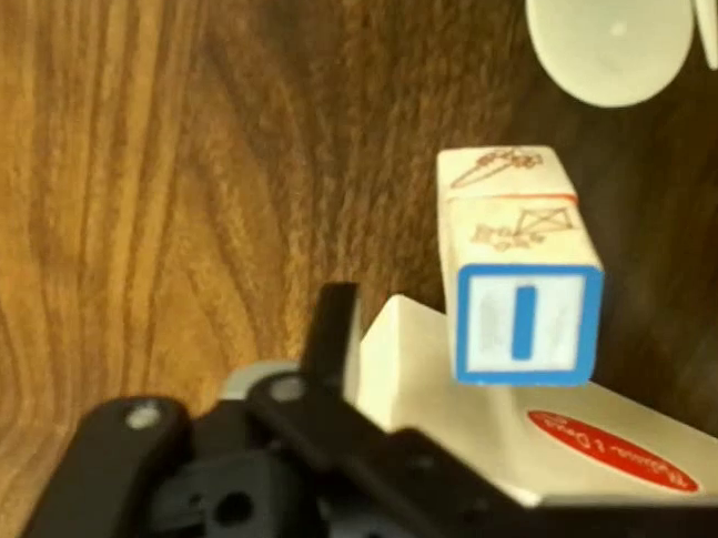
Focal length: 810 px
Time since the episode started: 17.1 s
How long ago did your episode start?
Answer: 17.1 seconds ago
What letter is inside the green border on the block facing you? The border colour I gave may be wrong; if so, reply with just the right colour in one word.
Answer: Blue
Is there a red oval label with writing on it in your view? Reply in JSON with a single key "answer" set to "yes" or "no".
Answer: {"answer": "yes"}
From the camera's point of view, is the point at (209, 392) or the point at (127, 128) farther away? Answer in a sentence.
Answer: The point at (209, 392) is deeper.
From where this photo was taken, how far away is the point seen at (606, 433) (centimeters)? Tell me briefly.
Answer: 21.8 centimeters from the camera.
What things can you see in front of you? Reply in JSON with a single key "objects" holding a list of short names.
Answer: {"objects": ["toy blocks", "white box-like object with a label", "white rounded object", "wood-grain surface", "black gripper"]}
